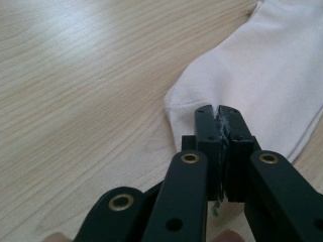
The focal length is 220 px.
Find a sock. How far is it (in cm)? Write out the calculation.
Position in the image: (282, 65)
Opposite edges: (219, 44), (316, 123)
Apparent span = √((316 − 219)² + (123 − 44)²) = 125 px
Physical span ≈ 8.5 cm
Distance from the camera = focal length × physical span ÷ apparent span = 220 × 8.5 ÷ 125 = 15.0 cm
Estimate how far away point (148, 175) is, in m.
0.114
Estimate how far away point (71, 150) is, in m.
0.116
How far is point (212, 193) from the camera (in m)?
0.081
